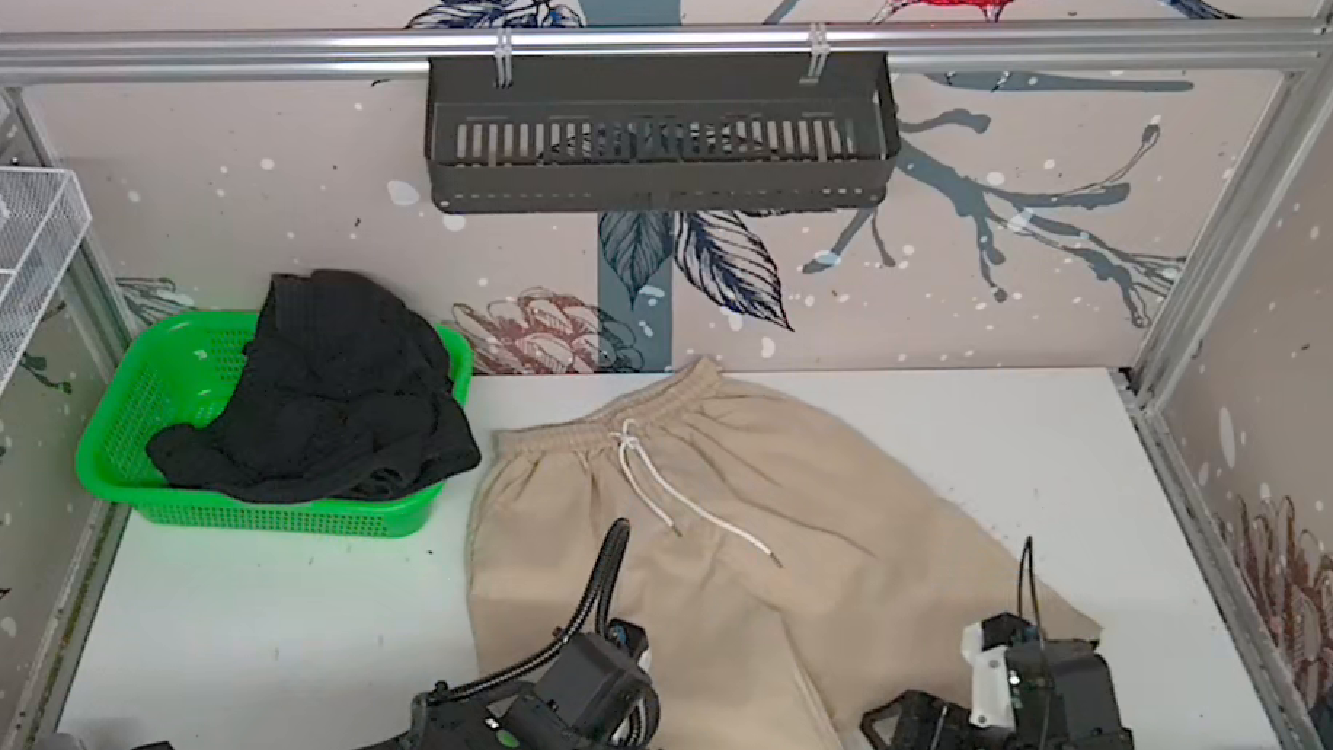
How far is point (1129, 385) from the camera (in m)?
1.25
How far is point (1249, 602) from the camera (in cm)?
109.2
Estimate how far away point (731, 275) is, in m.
1.17
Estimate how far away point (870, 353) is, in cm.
124.9
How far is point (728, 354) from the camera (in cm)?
123.6
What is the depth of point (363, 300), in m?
1.10
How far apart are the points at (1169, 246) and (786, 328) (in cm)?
40.9
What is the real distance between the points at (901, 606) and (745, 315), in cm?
38.9
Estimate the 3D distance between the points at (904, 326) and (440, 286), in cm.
53.4
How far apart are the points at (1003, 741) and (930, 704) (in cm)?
6.0
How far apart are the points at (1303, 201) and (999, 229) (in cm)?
27.3
